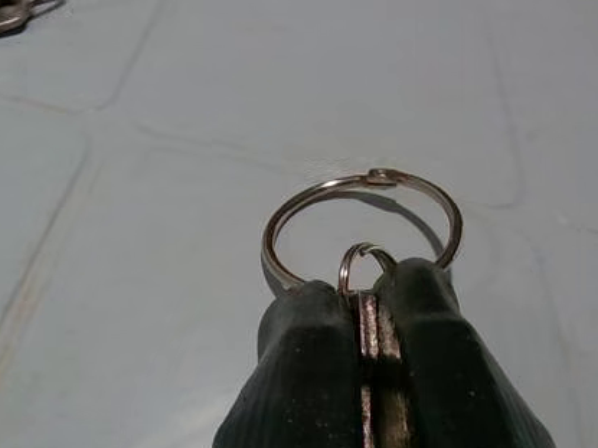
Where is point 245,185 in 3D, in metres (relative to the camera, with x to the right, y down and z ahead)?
(-0.012, -0.009, 0.133)

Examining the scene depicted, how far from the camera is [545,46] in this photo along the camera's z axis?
0.18m

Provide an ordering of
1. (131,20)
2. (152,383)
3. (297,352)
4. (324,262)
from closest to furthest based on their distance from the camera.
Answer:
(297,352) < (152,383) < (324,262) < (131,20)

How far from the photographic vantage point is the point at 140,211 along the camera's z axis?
126 millimetres

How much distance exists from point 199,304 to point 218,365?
14 millimetres

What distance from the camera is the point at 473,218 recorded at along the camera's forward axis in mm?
130

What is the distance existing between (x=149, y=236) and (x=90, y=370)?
0.03 m

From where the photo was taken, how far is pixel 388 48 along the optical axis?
0.18m

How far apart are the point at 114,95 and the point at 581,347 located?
0.12m

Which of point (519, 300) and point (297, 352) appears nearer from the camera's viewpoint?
point (297, 352)

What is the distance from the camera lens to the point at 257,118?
0.15m

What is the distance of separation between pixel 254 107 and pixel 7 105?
0.06m

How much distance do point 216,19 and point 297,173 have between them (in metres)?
0.07

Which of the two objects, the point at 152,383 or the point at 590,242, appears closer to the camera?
the point at 152,383

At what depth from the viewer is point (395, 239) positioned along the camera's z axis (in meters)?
0.12

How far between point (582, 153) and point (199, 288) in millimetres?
103

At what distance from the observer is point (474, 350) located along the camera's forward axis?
71mm

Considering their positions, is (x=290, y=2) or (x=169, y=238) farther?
(x=290, y=2)

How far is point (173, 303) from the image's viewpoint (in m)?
0.11

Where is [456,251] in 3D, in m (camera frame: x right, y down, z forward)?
(0.033, 0.006, 0.122)

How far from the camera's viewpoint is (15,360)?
0.10 metres

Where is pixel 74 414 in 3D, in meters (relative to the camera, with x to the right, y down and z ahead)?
(-0.037, 0.031, 0.094)

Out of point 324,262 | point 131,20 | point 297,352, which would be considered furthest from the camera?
point 131,20
